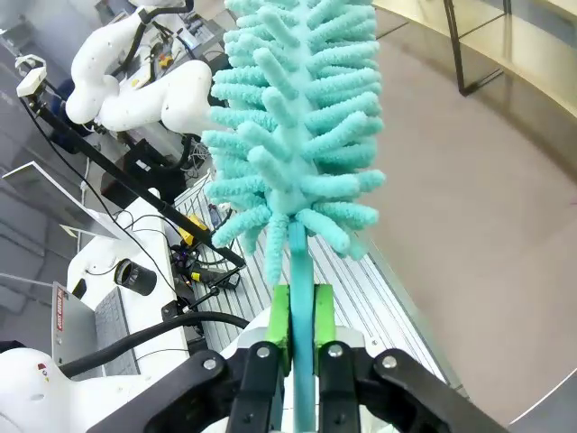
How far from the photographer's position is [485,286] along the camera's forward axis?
1.555 feet

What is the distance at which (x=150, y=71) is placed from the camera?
6.618 feet

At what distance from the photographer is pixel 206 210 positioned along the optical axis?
1071 mm

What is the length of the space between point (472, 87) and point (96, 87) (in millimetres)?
1012

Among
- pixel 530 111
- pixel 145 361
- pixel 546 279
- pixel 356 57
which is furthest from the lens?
pixel 145 361

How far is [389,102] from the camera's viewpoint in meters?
0.76

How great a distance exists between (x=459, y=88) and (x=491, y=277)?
1.473 feet

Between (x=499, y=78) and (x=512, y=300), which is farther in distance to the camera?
(x=499, y=78)

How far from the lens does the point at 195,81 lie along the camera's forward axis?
797 mm

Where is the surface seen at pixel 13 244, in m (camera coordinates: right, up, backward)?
(-2.781, -0.227, -2.443)

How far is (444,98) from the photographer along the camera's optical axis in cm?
68.5

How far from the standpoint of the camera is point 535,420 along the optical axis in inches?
13.08

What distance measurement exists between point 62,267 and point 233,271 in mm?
3182

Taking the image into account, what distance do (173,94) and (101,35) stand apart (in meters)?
0.28

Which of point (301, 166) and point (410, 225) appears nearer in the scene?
point (301, 166)

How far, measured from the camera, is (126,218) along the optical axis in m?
1.10

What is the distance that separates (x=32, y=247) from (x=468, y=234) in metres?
3.71

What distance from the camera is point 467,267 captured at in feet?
1.66

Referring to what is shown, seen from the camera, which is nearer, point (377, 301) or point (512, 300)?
point (512, 300)

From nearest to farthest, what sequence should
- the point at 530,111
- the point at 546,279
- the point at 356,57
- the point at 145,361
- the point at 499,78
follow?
the point at 356,57 → the point at 546,279 → the point at 530,111 → the point at 499,78 → the point at 145,361

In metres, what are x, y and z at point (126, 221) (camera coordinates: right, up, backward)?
(-0.592, 0.004, -1.094)

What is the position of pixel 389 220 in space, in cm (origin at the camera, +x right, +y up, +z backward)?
(19.6, 0.4, -61.9)

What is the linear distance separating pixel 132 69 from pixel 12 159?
211.2 cm
